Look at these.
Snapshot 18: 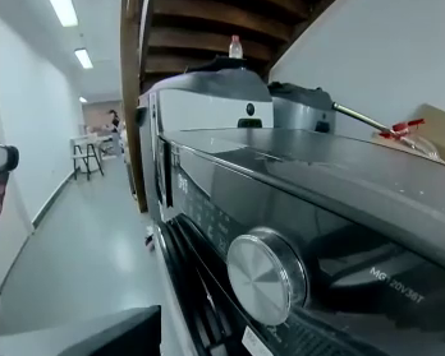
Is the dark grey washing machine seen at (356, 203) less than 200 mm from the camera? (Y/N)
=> Y
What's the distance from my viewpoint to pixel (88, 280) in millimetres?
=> 993
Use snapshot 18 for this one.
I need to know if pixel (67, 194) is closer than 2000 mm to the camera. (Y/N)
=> N
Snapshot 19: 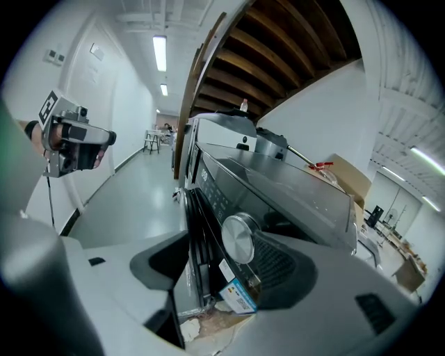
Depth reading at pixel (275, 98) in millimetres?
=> 1320
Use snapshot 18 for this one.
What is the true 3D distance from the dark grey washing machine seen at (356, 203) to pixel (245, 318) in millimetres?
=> 147
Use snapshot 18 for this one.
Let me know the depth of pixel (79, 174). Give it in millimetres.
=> 3361
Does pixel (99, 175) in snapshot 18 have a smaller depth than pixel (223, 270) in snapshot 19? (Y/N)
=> N
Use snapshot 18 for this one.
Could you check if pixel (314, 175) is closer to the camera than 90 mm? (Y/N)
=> N
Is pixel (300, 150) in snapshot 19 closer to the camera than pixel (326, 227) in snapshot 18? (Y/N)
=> N
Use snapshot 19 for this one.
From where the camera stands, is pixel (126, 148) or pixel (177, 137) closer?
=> pixel (177, 137)
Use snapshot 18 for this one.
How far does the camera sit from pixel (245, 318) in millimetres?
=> 153
